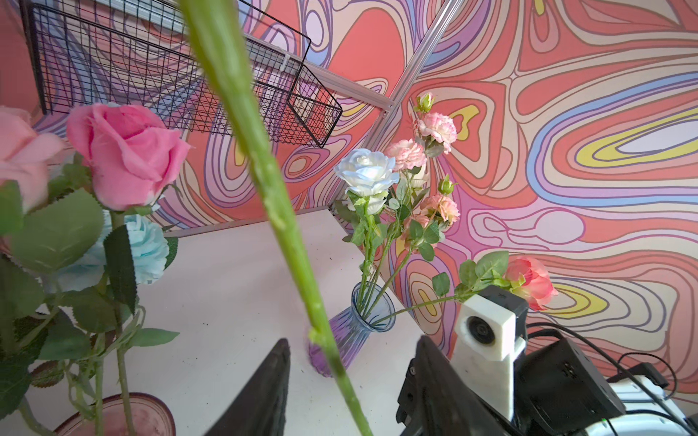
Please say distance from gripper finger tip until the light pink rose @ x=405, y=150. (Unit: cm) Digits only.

37.0

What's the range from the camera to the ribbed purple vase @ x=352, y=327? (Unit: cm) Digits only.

48.0

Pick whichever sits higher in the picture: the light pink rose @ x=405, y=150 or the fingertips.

the light pink rose @ x=405, y=150

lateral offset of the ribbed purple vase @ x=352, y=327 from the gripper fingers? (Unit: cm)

right 0.7

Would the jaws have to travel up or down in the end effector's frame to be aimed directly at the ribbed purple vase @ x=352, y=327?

down

